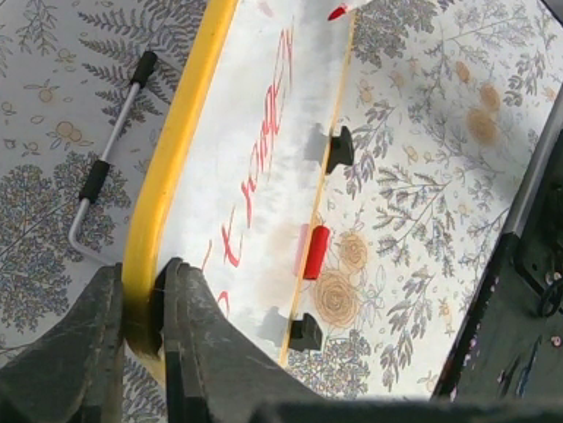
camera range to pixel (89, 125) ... 38 cm
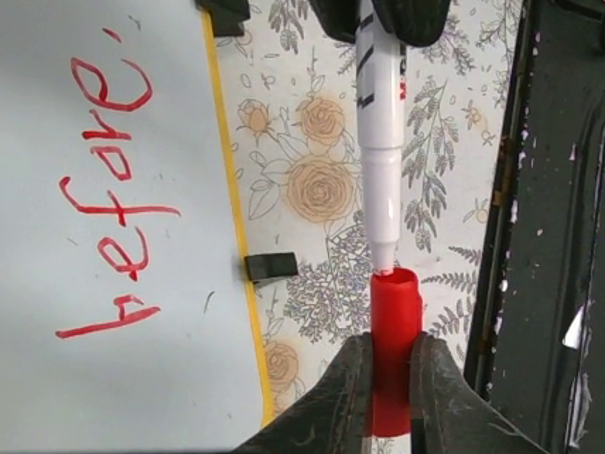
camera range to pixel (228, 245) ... 32 cm
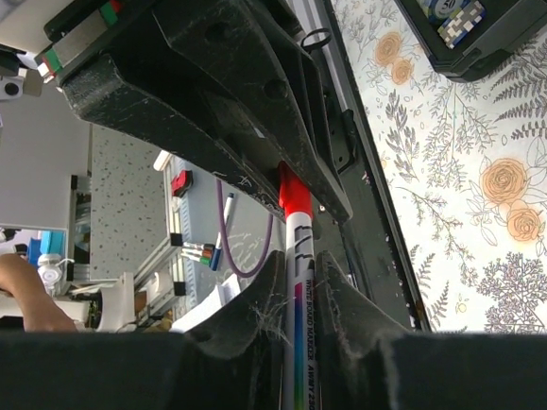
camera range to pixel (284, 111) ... 15 cm
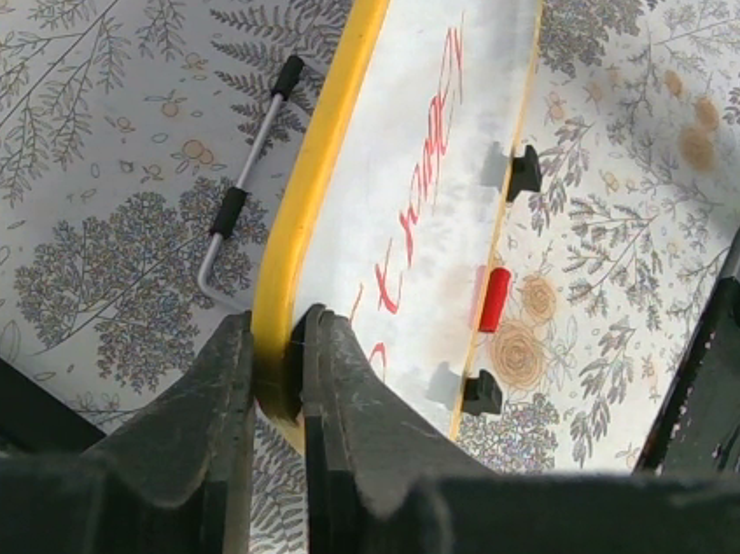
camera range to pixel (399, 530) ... 3 cm
